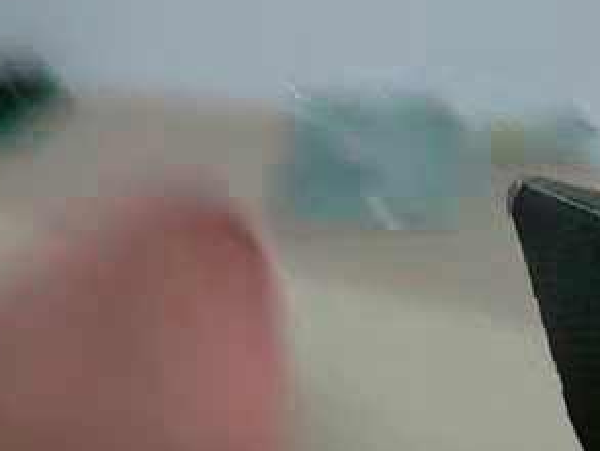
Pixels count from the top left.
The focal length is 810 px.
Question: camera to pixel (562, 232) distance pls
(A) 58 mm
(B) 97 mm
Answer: B

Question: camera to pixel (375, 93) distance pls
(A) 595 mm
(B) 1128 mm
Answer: A

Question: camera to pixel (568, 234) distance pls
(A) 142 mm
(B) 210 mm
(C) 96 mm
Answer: C

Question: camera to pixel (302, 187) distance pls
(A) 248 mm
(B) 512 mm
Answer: B

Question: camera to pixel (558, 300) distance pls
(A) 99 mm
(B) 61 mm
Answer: A

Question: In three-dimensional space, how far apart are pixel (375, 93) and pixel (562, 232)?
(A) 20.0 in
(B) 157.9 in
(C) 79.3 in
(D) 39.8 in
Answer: A

